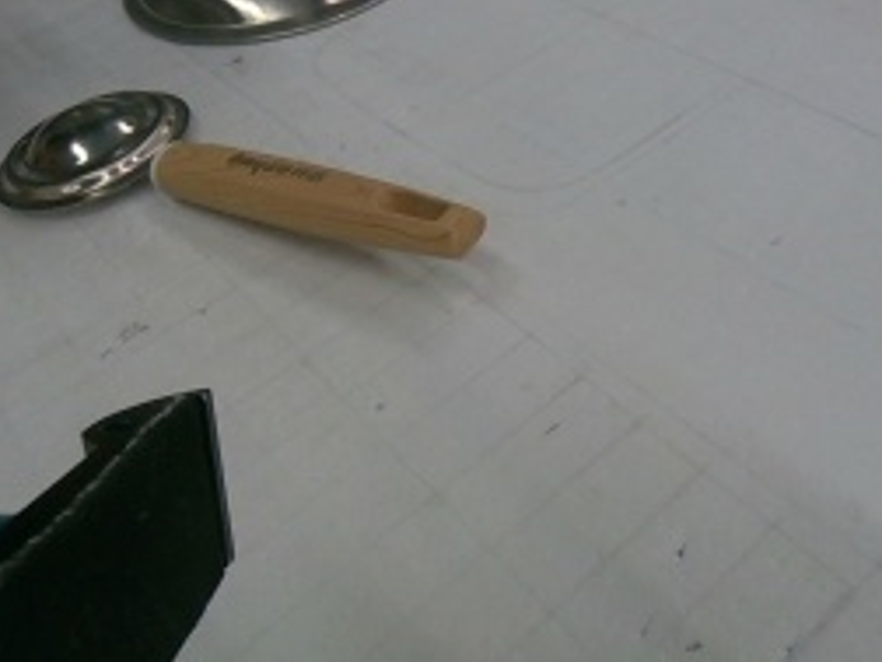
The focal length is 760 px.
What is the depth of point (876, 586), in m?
0.153
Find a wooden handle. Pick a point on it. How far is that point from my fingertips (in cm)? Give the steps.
Where the fingertips would meet: at (563, 428), depth ≈ 11.2 cm
Wooden handle: at (327, 201), depth ≈ 21.0 cm
Ahead = object depth − fingertip depth = 21.0 − 11.2 = 9.8 cm
Right of the fingertips ≈ -5.7 cm
Down from the fingertips ≈ -5.7 cm
Straight-line distance = √(ahead² + right² + down²) = √(9.8² + (-5.7)² + (-5.7)²) = 12.7 cm
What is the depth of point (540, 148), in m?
0.251
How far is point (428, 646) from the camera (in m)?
0.155
